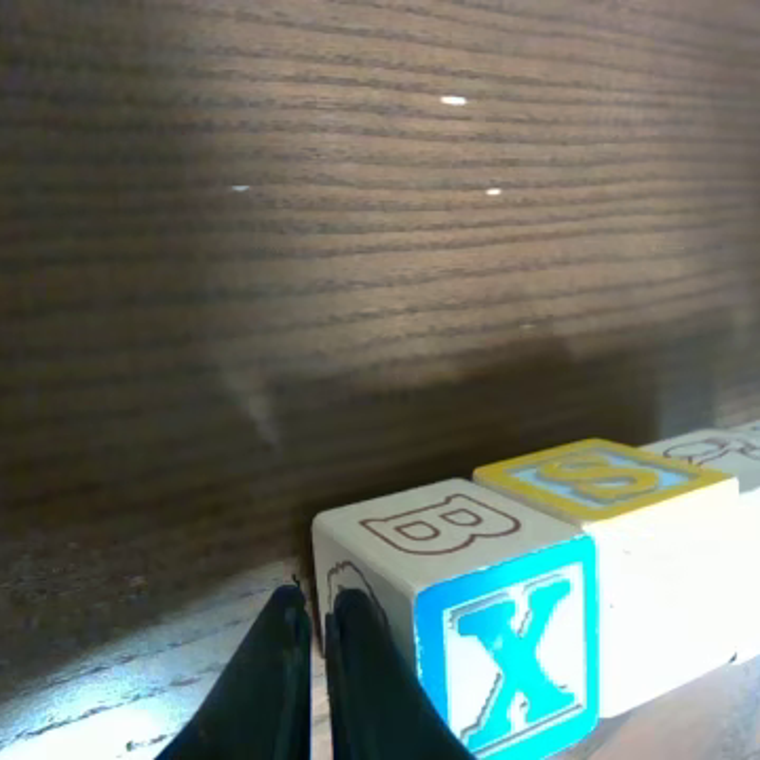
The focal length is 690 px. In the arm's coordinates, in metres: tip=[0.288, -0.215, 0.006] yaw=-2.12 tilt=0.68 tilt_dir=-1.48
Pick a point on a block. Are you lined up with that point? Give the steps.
Block: at (647, 503)
Spot straight below the gripper: (262, 588)
Error right in the image ≈ 0.043 m
Error up in the image ≈ 0.016 m
Image right, in the arm's axes = (cos(yaw), sin(yaw)) = (cos(-2.12), sin(-2.12)) = (-0.522, -0.853)
Image up, in the arm's axes = (-sin(yaw), cos(yaw)) = (0.853, -0.522)
Move = error right × image right + error up × image up = 0.043 × (-0.522, -0.853) + 0.016 × (0.853, -0.522) = (-0.009, -0.045) m
New position = tip + move = (0.288, -0.215) + (-0.009, -0.045) = (0.279, -0.260) m
Length of the move = √((-0.009)² + (-0.045)²) = 0.046 m
Lined up (within 0.02 m)? 0.046 ≥ 0.02, so no
